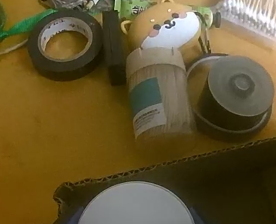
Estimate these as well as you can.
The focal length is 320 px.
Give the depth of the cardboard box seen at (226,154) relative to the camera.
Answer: Roughly 0.178 m from the viewpoint.
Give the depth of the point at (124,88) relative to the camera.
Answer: Roughly 0.275 m from the viewpoint.
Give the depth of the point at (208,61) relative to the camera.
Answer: Roughly 0.286 m from the viewpoint.
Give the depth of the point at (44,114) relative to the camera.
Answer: Roughly 0.261 m from the viewpoint.
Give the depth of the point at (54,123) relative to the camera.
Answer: Roughly 0.258 m from the viewpoint.
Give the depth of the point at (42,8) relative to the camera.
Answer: Roughly 0.321 m from the viewpoint.
